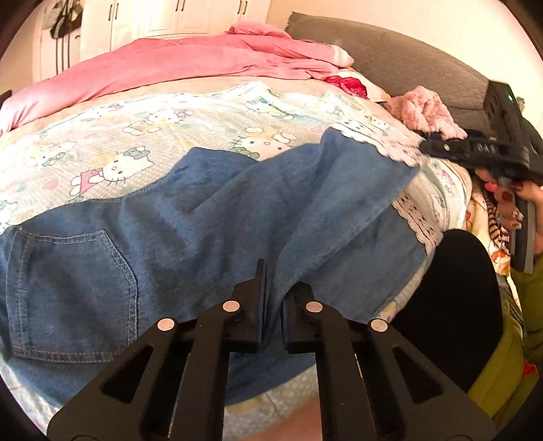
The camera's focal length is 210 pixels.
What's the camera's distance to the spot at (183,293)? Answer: 121 mm
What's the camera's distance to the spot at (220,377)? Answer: 46 mm
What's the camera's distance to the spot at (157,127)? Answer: 289 mm
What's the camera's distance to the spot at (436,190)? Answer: 327 mm
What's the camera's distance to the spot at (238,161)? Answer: 218 mm
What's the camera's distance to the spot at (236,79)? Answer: 614 mm
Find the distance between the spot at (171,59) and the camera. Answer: 505 mm
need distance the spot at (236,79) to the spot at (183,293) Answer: 727 mm
